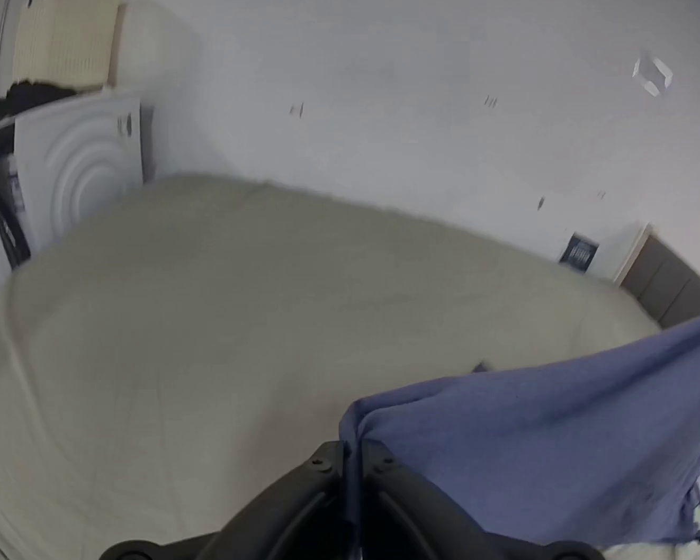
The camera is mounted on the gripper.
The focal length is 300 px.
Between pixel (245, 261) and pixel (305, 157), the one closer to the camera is pixel (245, 261).
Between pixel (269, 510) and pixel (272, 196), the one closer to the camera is pixel (269, 510).
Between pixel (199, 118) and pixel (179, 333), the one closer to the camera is pixel (179, 333).
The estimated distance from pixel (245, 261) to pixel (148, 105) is 977 millimeters.
